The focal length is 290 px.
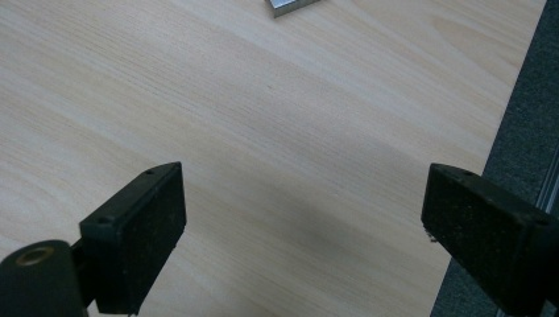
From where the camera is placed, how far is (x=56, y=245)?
6.1 centimetres

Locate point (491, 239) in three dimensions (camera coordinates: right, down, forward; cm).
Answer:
(5.2, 2.0, 7.0)

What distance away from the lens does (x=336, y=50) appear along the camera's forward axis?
15.9cm

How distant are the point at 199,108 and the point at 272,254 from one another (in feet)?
0.271

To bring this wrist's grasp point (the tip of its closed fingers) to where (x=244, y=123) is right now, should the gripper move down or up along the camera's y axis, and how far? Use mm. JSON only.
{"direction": "up", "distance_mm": 25}

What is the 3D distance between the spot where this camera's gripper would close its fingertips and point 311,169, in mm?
37

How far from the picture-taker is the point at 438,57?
162mm

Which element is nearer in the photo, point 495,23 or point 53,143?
point 53,143

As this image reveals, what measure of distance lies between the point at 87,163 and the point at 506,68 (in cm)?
23.5

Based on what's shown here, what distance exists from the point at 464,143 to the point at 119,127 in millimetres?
183

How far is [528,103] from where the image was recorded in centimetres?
91.4

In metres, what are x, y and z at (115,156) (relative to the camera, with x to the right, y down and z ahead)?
(-0.083, -0.001, 0.144)

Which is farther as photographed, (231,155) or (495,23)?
(495,23)

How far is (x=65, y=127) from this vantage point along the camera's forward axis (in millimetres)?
145

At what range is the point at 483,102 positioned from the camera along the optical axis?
160mm

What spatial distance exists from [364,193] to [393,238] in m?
0.027

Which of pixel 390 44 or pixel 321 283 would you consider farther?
pixel 390 44

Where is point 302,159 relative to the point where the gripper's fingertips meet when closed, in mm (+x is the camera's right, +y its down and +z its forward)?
(3, -6, 37)

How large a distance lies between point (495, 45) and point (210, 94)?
0.166 meters

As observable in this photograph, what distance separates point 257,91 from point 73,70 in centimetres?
9.7

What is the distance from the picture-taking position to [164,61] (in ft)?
0.500

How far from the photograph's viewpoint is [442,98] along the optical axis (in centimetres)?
15.8

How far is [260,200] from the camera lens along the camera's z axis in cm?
14.5

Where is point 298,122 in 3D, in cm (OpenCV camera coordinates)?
(1.0, -1.9, 15.2)

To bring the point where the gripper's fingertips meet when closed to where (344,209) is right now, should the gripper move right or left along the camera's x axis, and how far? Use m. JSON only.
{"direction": "right", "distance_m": 0.025}
